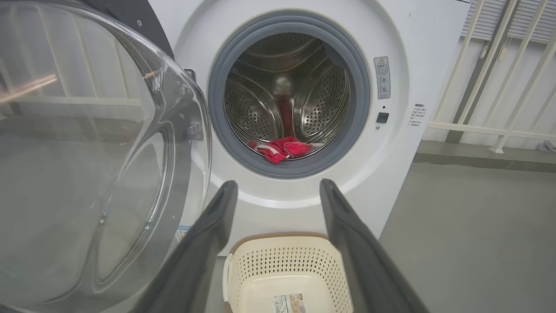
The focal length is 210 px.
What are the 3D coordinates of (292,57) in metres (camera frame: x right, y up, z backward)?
(0.052, 0.372, -0.708)

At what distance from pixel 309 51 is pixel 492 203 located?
3.929ft

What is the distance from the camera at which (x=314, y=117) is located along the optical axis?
830 mm

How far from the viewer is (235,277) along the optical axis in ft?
1.770

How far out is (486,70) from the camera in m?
1.282

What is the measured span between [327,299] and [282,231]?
21.8cm

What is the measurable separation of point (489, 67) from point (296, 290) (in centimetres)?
190.8

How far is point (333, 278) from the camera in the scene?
57.1 centimetres

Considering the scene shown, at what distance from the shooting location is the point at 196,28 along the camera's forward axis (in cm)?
37.4

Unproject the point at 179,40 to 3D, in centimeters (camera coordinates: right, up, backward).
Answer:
(-17.5, 22.9, -37.2)

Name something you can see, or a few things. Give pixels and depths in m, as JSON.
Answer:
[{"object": "basket", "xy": [286, 269], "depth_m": 0.628}, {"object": "clothes", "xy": [282, 147], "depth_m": 0.597}]

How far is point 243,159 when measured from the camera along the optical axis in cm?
50.7

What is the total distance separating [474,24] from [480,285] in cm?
138.4

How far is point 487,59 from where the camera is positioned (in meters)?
1.277

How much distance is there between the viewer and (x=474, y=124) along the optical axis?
155.6 cm

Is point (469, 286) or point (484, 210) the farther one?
point (484, 210)

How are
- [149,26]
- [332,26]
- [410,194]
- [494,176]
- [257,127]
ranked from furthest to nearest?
1. [494,176]
2. [410,194]
3. [257,127]
4. [332,26]
5. [149,26]

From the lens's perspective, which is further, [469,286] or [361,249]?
[469,286]
